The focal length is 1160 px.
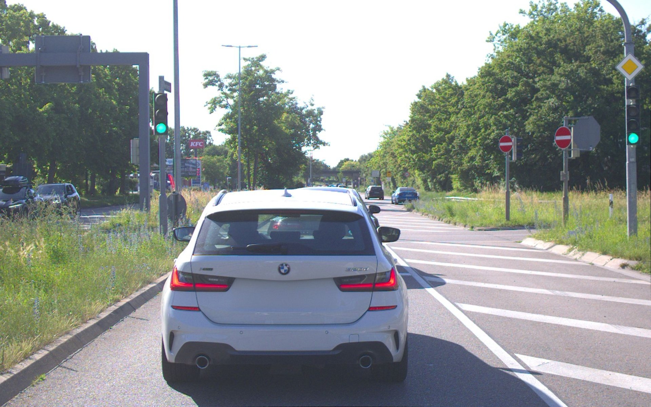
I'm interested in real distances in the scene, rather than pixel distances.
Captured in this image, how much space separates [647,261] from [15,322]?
13.7 metres

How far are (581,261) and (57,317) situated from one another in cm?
1434

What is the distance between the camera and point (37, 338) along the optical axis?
989 cm

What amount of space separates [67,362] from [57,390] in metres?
1.14

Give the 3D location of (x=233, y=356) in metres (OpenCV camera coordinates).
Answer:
(-0.59, 1.02, 7.59)

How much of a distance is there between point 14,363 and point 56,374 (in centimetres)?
44

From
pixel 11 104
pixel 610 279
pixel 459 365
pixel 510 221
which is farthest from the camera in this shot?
pixel 11 104

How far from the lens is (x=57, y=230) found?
63.7 feet

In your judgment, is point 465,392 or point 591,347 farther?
point 591,347

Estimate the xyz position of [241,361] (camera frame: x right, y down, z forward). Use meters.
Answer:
(-0.53, 1.05, 7.58)

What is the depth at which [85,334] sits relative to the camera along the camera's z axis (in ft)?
35.8

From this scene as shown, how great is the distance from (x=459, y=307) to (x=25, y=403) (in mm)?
7237

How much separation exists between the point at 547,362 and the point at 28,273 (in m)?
6.40

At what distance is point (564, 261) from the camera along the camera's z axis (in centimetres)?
2303

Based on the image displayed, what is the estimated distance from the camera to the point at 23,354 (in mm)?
9119

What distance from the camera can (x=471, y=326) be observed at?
12.4 metres

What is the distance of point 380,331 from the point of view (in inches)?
303

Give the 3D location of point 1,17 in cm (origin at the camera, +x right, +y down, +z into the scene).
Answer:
(-2025, -1140, 7321)

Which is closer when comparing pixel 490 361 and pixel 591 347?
pixel 490 361

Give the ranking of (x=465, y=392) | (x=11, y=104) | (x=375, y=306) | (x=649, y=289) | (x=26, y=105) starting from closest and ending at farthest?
1. (x=375, y=306)
2. (x=465, y=392)
3. (x=649, y=289)
4. (x=11, y=104)
5. (x=26, y=105)

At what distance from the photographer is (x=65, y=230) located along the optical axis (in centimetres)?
1880

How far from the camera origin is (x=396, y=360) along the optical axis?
25.3 feet

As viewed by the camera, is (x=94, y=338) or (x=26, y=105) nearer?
(x=94, y=338)
